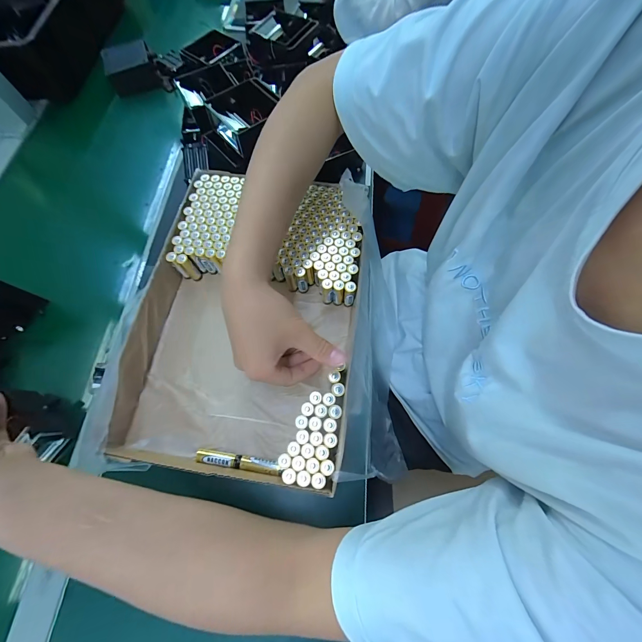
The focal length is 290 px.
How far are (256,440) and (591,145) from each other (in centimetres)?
37.8

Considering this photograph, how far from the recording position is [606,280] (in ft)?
0.568

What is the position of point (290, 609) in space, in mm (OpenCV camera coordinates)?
(-23, 218, 220)

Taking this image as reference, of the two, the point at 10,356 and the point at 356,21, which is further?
the point at 356,21

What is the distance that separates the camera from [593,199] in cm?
17.4

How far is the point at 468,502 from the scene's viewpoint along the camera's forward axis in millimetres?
227

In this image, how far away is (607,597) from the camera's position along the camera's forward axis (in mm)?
131

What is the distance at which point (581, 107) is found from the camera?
0.578ft

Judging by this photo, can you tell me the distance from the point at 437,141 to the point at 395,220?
886 millimetres

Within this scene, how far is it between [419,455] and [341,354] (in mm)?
284

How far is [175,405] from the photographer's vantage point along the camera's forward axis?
35.2 centimetres

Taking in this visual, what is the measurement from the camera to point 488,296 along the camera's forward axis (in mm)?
281

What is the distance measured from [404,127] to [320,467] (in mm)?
332

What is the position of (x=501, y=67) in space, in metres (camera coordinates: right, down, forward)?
(0.126, -0.176, 0.203)

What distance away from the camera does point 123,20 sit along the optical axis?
73.4cm

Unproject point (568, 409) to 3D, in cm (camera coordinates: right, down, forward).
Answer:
(16.1, 5.8, 19.0)

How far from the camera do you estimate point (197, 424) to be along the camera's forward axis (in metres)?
0.342

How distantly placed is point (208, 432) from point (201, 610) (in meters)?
0.156

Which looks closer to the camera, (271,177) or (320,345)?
(320,345)

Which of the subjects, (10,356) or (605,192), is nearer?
(605,192)

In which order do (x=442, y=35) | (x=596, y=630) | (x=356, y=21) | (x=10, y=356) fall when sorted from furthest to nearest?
(x=356, y=21)
(x=10, y=356)
(x=442, y=35)
(x=596, y=630)

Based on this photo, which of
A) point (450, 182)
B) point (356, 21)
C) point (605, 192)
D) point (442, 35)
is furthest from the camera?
point (356, 21)

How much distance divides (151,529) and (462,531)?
0.236 m
